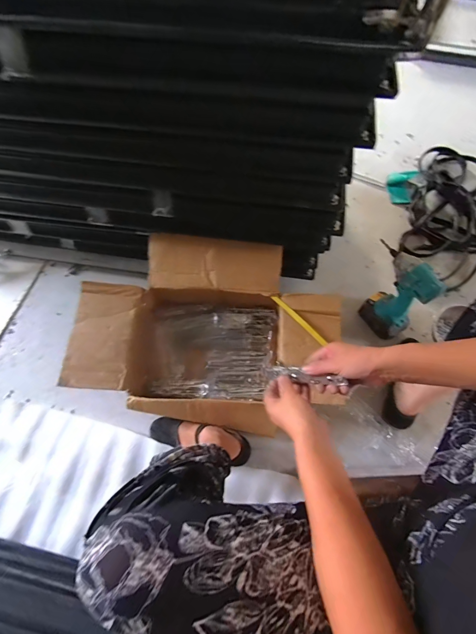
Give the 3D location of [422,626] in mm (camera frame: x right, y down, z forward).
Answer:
(186, 312, 312)

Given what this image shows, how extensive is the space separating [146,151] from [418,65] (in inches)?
62.12

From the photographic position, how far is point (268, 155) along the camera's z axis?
1.747ft

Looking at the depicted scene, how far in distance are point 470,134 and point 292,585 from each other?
1.70 metres

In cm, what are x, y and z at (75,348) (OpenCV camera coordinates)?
(-37.5, 7.2, 71.7)

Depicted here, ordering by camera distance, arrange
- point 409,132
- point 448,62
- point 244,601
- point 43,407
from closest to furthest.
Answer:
1. point 244,601
2. point 43,407
3. point 409,132
4. point 448,62

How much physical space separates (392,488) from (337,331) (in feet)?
1.15

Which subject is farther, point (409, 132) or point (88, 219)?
point (409, 132)

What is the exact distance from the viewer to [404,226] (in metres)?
1.06

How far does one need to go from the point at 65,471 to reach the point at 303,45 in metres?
0.97

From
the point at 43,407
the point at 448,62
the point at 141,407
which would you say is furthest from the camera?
the point at 448,62

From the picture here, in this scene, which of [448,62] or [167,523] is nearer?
[167,523]

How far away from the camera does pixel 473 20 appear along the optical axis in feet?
5.09

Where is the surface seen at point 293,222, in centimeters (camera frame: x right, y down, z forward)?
(11.8, -20.0, 65.5)

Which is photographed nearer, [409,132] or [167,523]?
[167,523]

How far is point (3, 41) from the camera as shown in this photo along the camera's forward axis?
42.7 centimetres

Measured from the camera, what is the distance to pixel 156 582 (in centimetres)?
28.4

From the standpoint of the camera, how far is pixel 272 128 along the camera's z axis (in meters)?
0.49

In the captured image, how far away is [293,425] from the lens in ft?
1.39

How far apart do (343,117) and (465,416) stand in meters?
0.49

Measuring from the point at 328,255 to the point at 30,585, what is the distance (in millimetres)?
1020

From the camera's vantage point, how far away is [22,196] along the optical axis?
2.426ft

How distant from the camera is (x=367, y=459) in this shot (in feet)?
2.49
